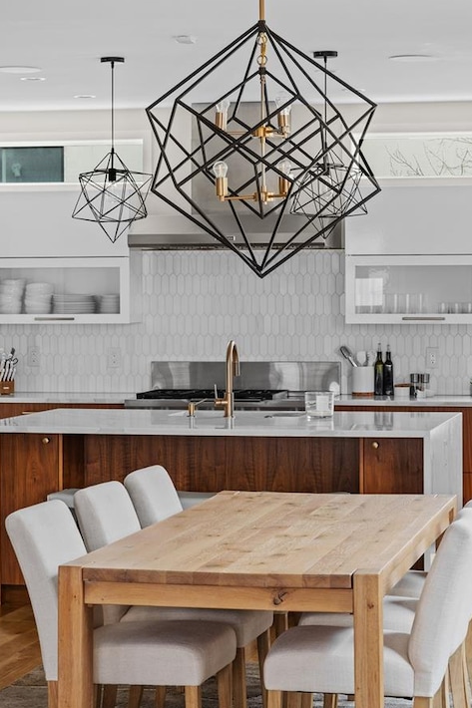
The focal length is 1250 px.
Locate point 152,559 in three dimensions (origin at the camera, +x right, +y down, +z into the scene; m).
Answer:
(-0.23, 0.57, 3.46)

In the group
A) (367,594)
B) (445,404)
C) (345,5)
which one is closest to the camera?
(367,594)

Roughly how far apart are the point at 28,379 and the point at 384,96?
3037 millimetres

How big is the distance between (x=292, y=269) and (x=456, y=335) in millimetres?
1153

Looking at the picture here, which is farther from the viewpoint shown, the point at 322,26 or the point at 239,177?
the point at 239,177

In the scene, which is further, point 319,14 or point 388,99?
point 388,99

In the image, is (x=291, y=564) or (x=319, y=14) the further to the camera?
(x=319, y=14)

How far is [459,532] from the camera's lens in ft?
10.9

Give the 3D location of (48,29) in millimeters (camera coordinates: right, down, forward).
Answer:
(-877, -1518, 5867)

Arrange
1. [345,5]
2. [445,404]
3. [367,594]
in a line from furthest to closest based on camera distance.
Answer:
[445,404] → [345,5] → [367,594]

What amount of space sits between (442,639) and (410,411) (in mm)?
4178

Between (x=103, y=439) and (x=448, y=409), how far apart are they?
2.33 metres

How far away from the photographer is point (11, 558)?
618cm

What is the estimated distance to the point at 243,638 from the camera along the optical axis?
3.94 metres

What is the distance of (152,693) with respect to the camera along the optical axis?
4.77 meters

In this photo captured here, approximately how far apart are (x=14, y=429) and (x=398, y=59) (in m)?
2.81

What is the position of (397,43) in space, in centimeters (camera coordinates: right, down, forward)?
(80, -154, 624)

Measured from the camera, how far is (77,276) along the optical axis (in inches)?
328

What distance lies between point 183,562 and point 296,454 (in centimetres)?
260

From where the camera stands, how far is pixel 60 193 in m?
8.17

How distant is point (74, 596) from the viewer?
3349 millimetres

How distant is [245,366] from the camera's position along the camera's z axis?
27.3 feet

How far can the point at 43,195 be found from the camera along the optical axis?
8189 millimetres
